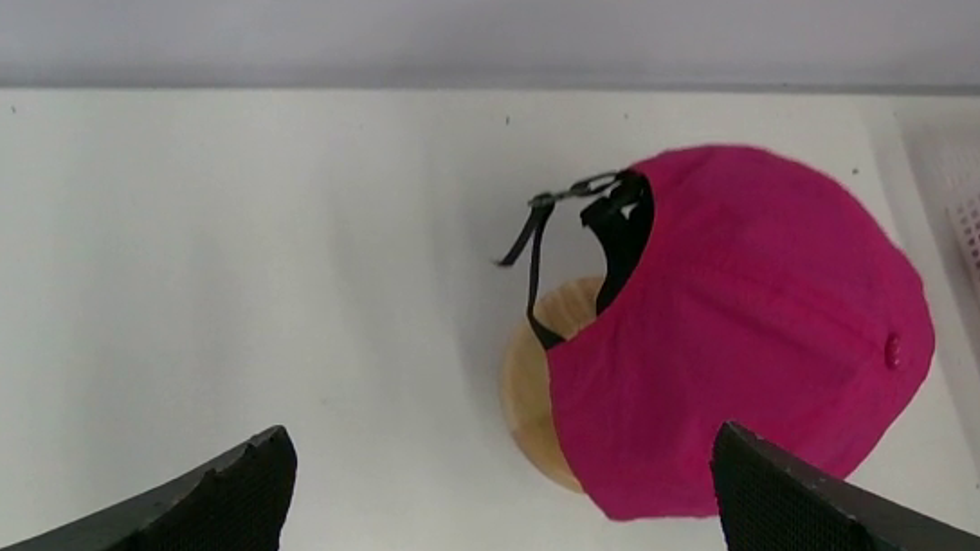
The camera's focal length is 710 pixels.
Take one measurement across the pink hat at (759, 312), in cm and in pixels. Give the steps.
True span ≈ 16.5 cm
Edge pixels: (550, 380), (909, 264)
Apparent span = √((909 − 550)² + (380 − 264)²) = 377 px
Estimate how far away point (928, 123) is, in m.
0.661
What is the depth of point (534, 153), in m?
0.535
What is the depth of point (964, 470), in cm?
57.1
